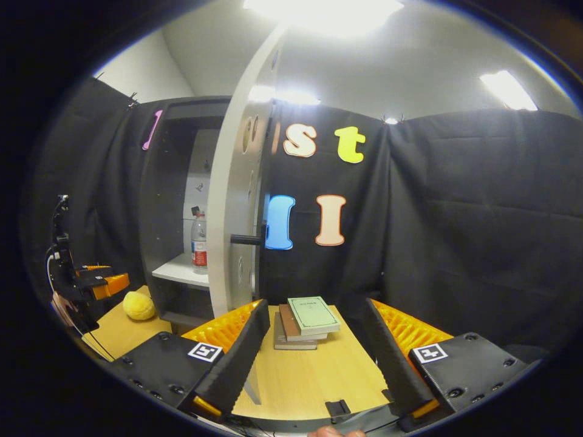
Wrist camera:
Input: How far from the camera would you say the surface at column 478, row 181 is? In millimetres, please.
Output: 524 millimetres
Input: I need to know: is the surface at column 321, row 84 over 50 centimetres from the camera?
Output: yes
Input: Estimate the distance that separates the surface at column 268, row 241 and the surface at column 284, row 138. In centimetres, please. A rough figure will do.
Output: 63 centimetres
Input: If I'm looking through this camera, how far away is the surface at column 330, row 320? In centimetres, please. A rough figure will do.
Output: 64 centimetres
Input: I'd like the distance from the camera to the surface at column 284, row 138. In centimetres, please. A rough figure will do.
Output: 98 centimetres
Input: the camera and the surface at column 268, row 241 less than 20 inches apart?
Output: no
